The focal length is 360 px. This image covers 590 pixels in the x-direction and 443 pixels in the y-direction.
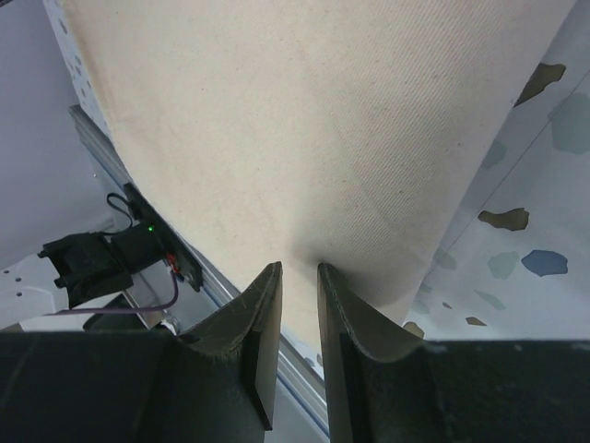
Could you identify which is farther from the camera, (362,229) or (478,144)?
(362,229)

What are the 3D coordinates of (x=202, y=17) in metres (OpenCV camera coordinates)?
(-0.038, -0.079, 0.136)

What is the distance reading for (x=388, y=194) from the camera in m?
0.112

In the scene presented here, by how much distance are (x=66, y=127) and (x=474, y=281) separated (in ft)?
2.342

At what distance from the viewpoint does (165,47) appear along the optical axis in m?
0.163

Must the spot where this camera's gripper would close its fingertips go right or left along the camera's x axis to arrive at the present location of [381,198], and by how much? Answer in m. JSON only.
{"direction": "right", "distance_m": 0.026}

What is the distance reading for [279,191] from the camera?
14.6 centimetres

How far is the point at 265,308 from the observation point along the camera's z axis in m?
0.097

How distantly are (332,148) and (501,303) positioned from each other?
11.0cm

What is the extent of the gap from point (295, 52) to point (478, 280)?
0.414 ft

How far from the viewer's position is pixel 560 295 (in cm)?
14.0

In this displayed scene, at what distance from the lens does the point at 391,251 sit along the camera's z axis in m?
0.127

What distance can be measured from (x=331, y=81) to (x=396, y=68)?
2.1 centimetres

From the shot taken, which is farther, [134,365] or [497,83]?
[497,83]

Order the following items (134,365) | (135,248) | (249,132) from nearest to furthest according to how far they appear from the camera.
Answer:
1. (134,365)
2. (249,132)
3. (135,248)

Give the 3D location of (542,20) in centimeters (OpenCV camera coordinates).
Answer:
(5.5, -4.8, 8.3)

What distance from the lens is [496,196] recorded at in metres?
0.140

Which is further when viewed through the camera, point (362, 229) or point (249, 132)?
point (249, 132)

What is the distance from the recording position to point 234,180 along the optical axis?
0.550 ft

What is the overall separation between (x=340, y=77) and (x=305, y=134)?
0.025 m

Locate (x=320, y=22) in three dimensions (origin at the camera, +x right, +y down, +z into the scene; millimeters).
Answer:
(5, -57, 100)

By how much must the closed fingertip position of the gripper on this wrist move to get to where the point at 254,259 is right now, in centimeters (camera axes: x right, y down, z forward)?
(-2.3, -0.2, 3.4)

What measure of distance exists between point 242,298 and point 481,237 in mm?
107

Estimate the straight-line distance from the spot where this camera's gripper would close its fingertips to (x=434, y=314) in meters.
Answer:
0.093

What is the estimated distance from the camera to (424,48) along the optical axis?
86mm

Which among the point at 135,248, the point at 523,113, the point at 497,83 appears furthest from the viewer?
the point at 135,248

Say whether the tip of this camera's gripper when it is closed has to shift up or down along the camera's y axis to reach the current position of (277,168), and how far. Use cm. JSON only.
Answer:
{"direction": "up", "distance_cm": 4.1}
